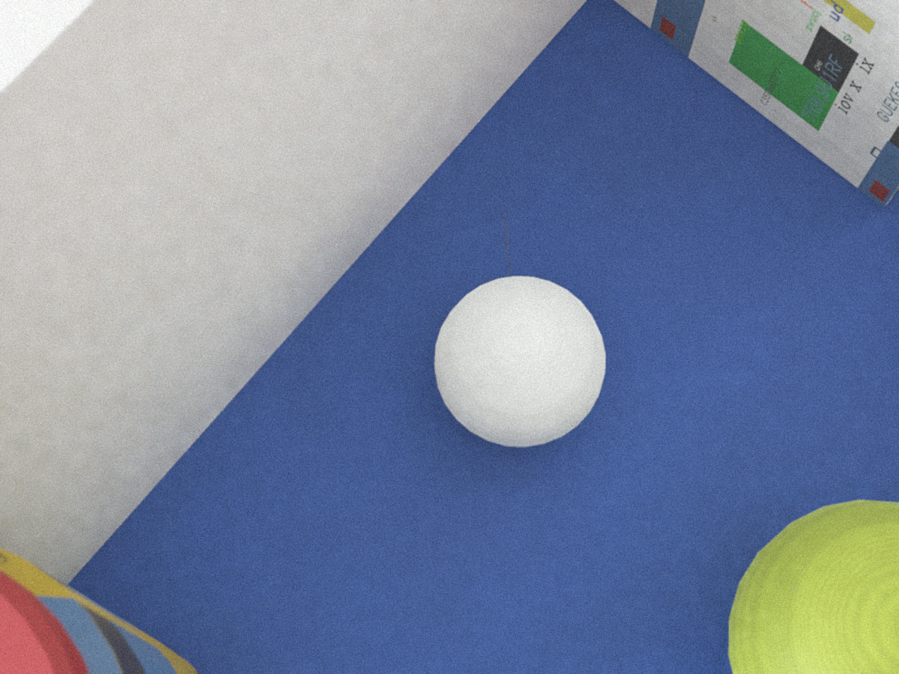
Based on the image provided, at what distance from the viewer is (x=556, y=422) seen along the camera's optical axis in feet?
1.063

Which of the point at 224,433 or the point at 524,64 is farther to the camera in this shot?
the point at 524,64

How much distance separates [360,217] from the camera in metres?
0.348

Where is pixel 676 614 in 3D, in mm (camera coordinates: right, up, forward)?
(53, -65, 337)

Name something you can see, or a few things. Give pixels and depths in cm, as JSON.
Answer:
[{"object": "ball", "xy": [520, 361], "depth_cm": 31.7}]

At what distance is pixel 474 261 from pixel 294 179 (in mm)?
80

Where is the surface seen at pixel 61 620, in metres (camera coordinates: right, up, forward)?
(-0.058, -0.043, 0.216)

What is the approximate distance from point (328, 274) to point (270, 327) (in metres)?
0.022

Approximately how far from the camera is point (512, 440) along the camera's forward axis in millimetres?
328

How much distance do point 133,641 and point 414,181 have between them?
155 mm

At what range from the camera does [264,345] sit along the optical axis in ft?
1.145

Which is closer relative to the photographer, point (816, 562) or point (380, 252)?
point (816, 562)

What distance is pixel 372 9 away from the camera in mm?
276

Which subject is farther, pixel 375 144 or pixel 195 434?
pixel 195 434

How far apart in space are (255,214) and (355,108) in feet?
0.103

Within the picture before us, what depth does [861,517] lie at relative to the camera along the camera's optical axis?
297 millimetres

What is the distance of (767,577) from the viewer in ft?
0.979

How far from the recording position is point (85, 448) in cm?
29.5
